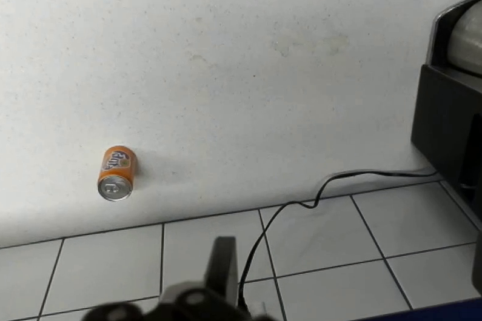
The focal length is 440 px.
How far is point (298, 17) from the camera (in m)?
0.728
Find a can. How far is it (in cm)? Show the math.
Pixel: (118, 166)
Edges: (101, 170), (133, 176)
Span in the image = sqrt((133 - 101)^2 + (176 - 170)^2) = 33 px
Actual span ≈ 5.3 cm
Depth = focal length * actual span / span in the image = 440 * 5.3 / 33 = 70.7 cm
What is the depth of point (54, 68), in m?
0.710
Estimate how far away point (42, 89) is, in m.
0.727
